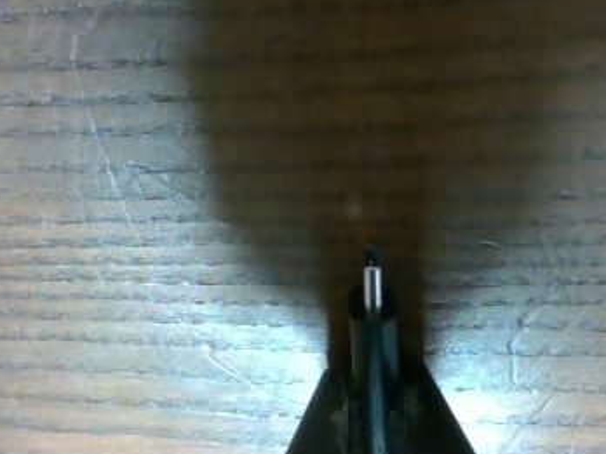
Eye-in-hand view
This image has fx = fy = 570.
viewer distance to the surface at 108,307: 9.5 centimetres
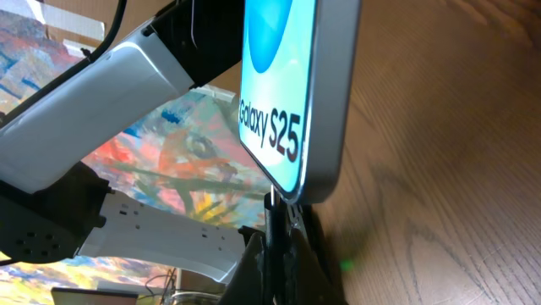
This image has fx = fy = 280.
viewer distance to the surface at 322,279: 6.4 centimetres
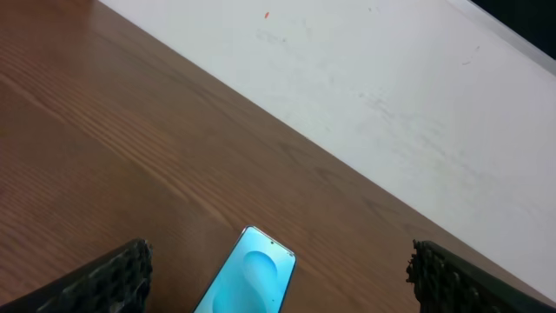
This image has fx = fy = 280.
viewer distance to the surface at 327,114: 60.8 centimetres
